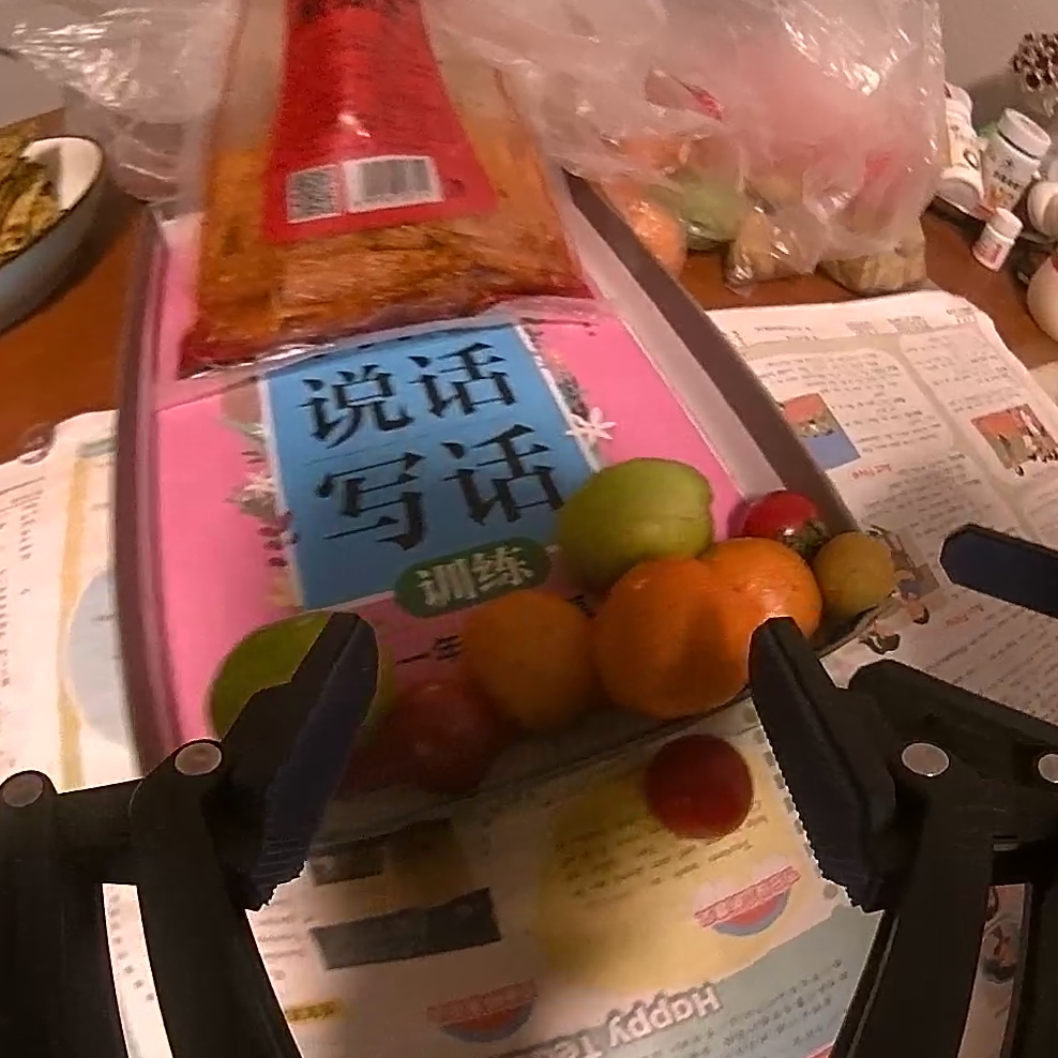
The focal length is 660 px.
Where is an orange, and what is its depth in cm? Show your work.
Pixel: (675, 630)
Endpoints: (654, 717), (691, 559)
Apparent span = √((691 − 654)² + (717 − 559)²) = 162 px
Real span ≈ 4.0 cm
Distance from the camera = focal length × real span / apparent span = 660 × 4.0 / 162 = 16.3 cm
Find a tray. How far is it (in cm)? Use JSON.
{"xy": [198, 548], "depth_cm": 19.7}
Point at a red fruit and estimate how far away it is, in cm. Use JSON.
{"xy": [698, 785], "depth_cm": 15.9}
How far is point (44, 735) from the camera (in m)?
0.151
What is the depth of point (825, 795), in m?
0.077
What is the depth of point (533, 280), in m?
0.278
